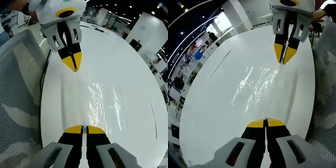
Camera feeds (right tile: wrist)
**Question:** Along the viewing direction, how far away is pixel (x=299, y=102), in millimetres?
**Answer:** 160

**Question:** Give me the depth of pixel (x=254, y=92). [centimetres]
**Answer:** 24.2

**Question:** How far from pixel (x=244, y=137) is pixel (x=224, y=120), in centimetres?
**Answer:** 21.3

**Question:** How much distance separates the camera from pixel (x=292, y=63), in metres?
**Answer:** 0.232

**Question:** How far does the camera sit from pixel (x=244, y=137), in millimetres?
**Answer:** 64

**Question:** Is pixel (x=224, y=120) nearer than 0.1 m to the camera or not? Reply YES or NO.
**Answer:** NO

